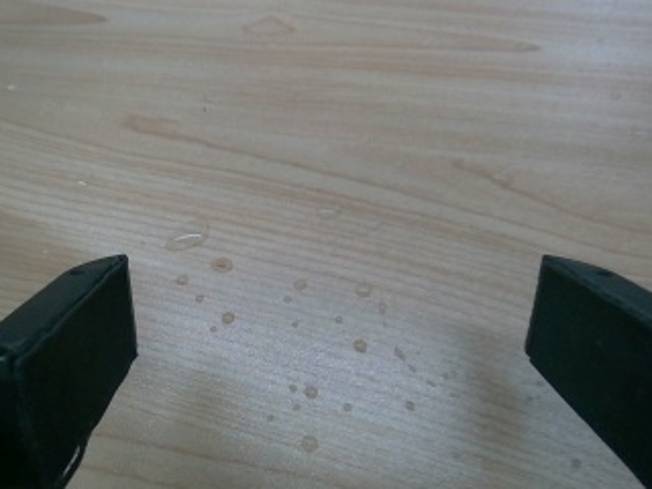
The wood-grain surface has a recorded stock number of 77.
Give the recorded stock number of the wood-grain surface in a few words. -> Stock number 77
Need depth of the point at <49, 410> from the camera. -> About 0.060 m.
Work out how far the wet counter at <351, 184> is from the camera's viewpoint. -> About 0.143 m.
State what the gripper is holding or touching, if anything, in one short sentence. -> The gripper isn't holding anything.
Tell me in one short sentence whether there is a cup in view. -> No, there is no cup in view.
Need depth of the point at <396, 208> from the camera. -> About 0.138 m.
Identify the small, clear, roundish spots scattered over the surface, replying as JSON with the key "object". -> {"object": "liquid droplets"}
